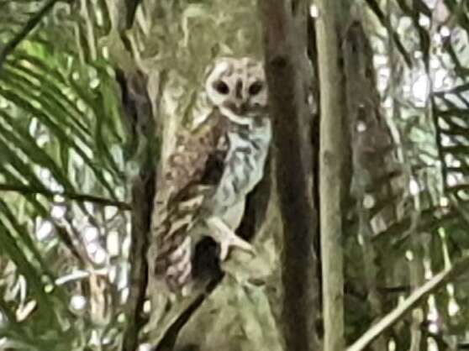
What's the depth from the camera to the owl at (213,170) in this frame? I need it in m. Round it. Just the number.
2.30
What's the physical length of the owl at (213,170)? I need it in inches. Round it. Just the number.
13
